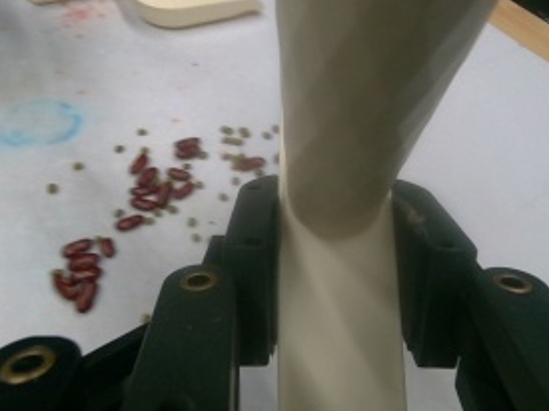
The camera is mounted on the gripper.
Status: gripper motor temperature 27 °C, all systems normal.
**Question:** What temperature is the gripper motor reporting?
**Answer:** The gripper motor is reporting 27 °C.

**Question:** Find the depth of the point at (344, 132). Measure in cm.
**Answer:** Roughly 7.2 centimetres.

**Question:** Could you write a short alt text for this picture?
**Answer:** A dark gripper holds a pale, smooth object above a white surface scattered with red beans and small green ones.

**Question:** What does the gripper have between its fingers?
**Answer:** A pale cream-coloured object

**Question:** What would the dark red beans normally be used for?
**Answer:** Cooking and eating

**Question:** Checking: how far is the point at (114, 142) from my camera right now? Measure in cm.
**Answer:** About 28.3 centimetres from the camera.

